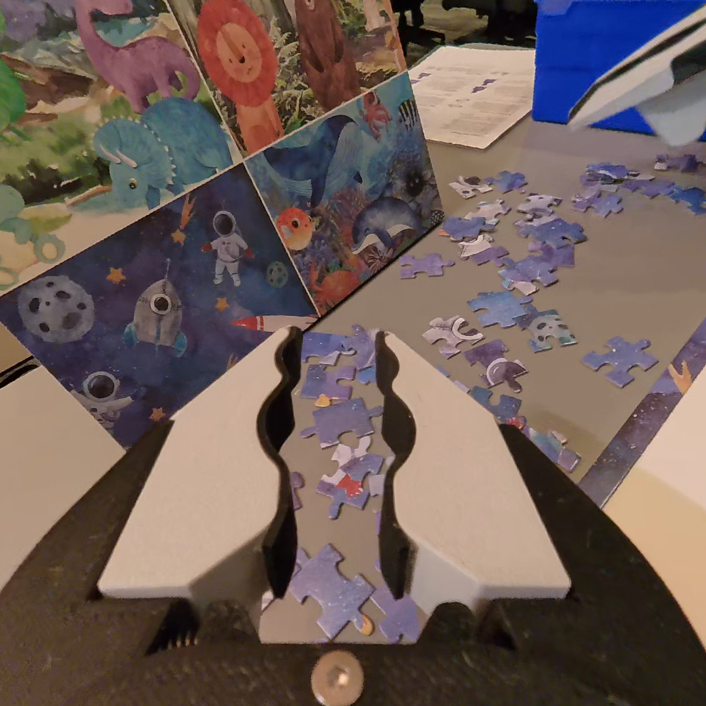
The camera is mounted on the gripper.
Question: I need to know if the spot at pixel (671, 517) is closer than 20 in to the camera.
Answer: yes

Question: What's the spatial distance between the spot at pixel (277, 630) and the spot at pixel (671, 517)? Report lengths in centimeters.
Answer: about 18.2 cm

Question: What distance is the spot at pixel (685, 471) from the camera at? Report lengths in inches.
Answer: about 8.2 in

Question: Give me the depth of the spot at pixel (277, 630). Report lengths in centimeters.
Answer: about 18.3 cm

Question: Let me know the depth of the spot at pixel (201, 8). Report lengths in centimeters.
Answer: about 23.4 cm

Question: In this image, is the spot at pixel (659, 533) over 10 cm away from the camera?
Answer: yes

